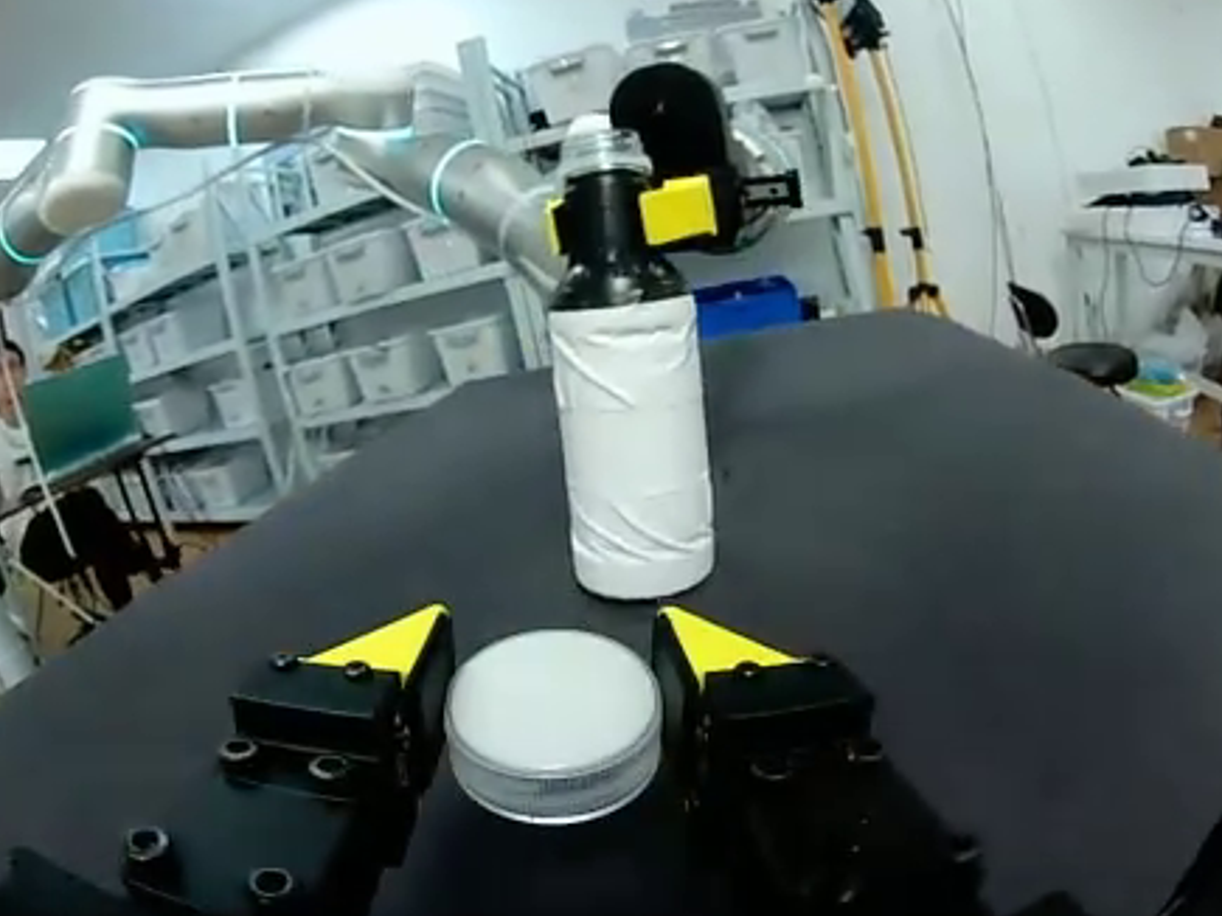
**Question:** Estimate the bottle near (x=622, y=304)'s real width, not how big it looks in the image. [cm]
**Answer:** 5.8 cm

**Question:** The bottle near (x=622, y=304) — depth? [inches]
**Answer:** 8.6 in

